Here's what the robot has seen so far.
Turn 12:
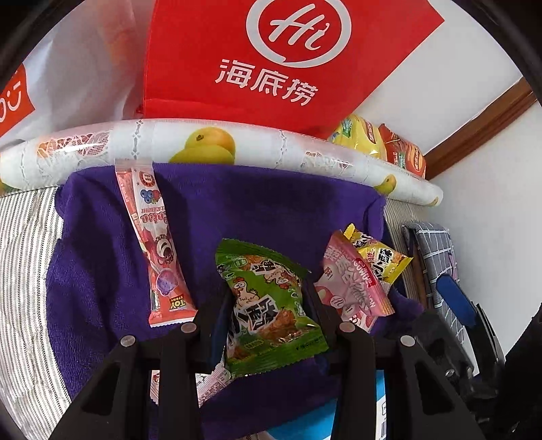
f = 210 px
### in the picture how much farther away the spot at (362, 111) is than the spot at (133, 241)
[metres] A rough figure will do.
0.18 meters

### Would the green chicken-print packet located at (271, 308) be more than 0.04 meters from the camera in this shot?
Yes

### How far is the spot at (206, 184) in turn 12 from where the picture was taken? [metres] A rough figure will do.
0.17 meters

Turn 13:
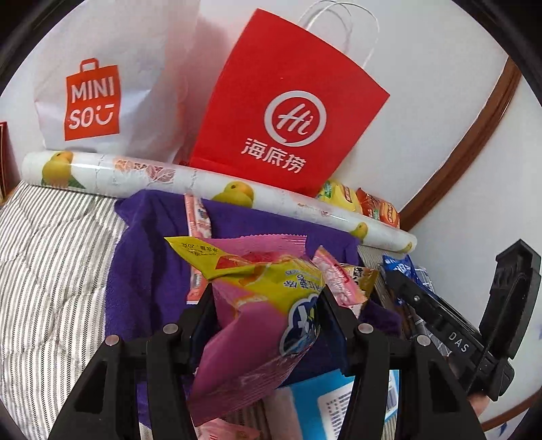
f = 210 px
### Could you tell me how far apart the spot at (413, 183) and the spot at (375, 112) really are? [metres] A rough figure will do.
0.43 meters

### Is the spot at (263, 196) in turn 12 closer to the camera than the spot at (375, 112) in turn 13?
Yes

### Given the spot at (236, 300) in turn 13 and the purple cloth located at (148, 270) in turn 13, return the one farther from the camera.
The purple cloth located at (148, 270) in turn 13

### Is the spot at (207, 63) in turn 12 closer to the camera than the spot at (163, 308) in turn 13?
Yes

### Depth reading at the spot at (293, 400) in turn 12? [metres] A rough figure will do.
0.13 meters

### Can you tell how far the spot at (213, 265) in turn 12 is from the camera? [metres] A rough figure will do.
0.16 meters

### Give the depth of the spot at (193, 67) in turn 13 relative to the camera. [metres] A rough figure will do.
0.23 meters

